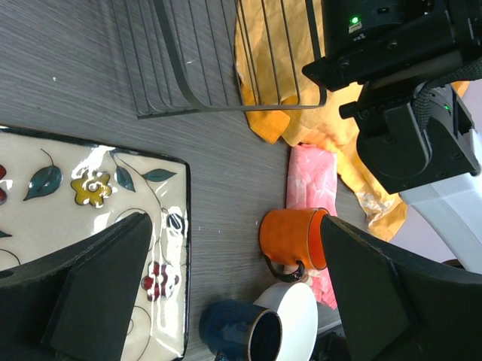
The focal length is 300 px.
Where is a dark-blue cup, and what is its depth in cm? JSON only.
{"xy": [241, 332], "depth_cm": 30.7}
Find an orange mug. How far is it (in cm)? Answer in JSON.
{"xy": [291, 233], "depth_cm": 41.7}
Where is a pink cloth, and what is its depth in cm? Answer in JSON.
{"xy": [309, 172], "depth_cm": 51.6}
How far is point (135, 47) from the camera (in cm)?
30.4
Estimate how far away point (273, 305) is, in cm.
36.9
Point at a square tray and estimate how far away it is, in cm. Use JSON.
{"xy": [75, 188], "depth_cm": 24.1}
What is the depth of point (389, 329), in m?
0.082
